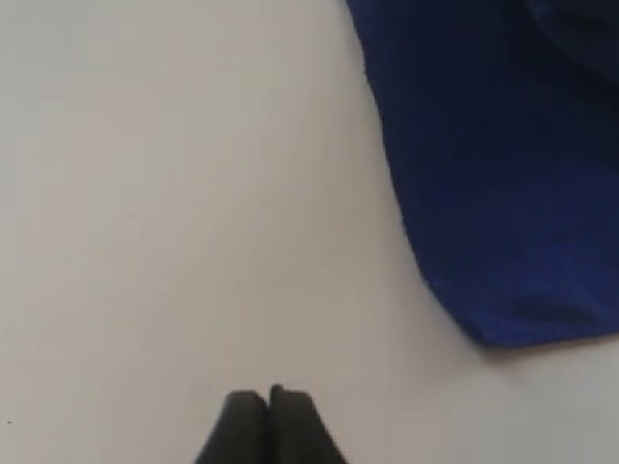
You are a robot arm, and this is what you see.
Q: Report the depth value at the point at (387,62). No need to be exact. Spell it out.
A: Thirty-six centimetres
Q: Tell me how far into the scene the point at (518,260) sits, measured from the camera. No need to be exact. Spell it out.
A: Thirty-three centimetres
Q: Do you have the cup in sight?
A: No
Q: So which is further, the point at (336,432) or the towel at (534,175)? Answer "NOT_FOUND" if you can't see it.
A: The towel at (534,175)
